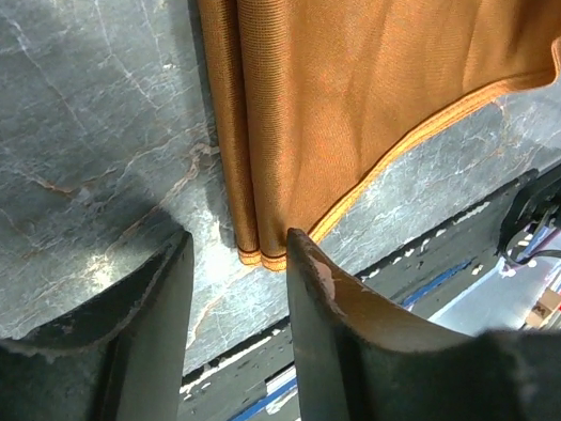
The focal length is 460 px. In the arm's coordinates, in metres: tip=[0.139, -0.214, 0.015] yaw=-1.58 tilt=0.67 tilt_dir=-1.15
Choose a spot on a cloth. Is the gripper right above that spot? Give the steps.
Cloth: pixel (377, 25)
Going straight down, the gripper lands at: (217, 221)
Gap right in the picture ~ 0.061 m
Gap up in the picture ~ 0.057 m
Picture right, in the arm's axes = (cos(yaw), sin(yaw)) = (cos(-1.58), sin(-1.58)) = (-0.009, -1.000)
Picture up, in the arm's axes = (-sin(yaw), cos(yaw)) = (1.000, -0.009)
Move = gap right * picture right + gap up * picture up = 0.061 * (-0.009, -1.000) + 0.057 * (1.000, -0.009) = (0.056, -0.062) m
New position = tip + move = (0.139, -0.214) + (0.056, -0.062) = (0.195, -0.276) m
Length of the move = sqrt(0.056**2 + (-0.062)**2) = 0.084 m
Lined up (within 0.02 m)? 0.084 >= 0.02, so no
